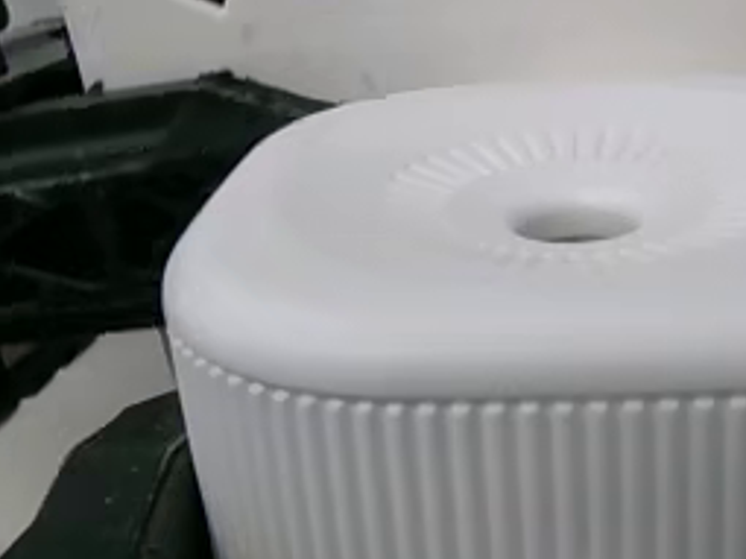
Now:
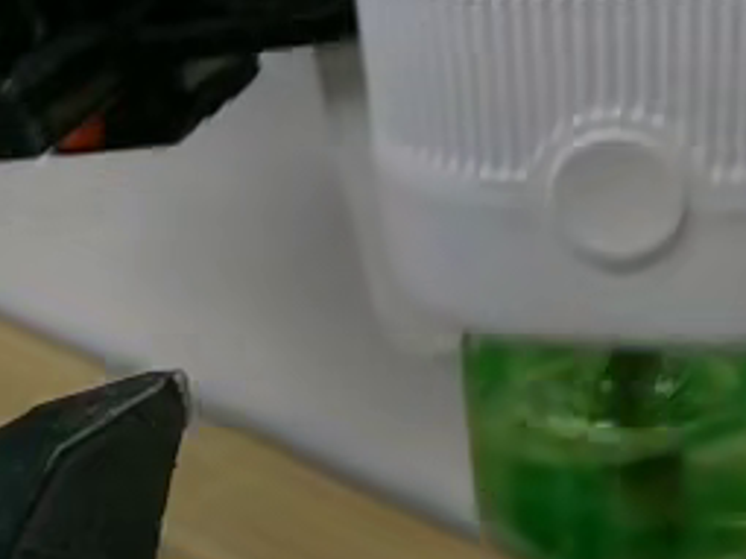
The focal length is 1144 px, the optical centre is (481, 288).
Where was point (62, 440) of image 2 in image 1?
on the gripper
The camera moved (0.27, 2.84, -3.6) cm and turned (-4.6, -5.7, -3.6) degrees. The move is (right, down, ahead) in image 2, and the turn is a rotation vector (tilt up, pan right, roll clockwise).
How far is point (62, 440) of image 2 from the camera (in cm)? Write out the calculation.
In image 1: it moves with the camera, so can't triangulate
Depth ≈ 8.0 cm
